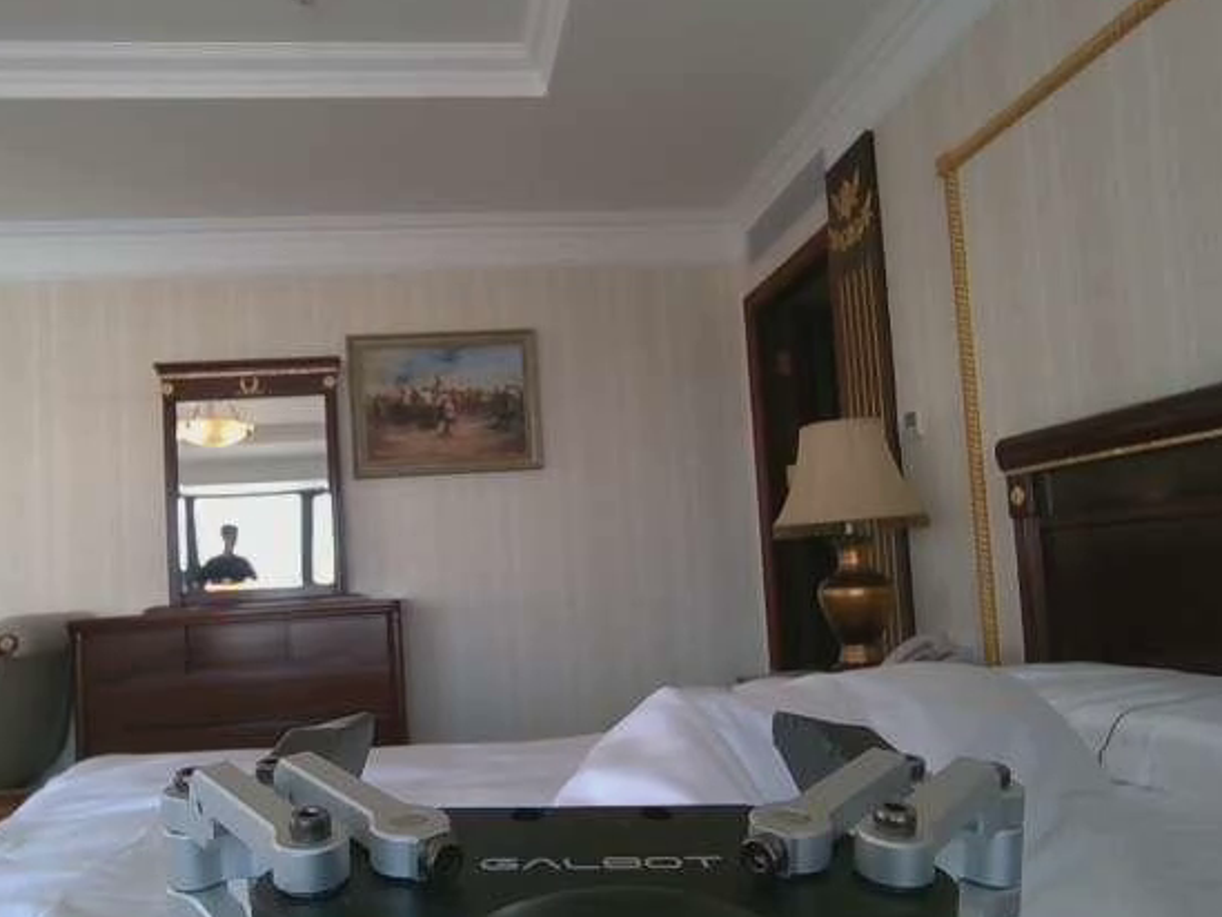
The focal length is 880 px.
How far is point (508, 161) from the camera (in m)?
3.265
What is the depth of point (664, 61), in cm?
269.3
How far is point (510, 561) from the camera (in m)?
3.692
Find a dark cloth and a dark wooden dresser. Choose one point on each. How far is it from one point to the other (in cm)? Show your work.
Dark cloth: at (223, 568), depth ≈ 351.8 cm
Dark wooden dresser: at (174, 679), depth ≈ 305.1 cm
Gap across the image ≈ 37.0 cm
Depth gap = 351.8 − 305.1 = 46.7 cm
Total distance = √(gap across the image² + depth gap²) = √(37.0² + 46.7²) = 59.6 cm
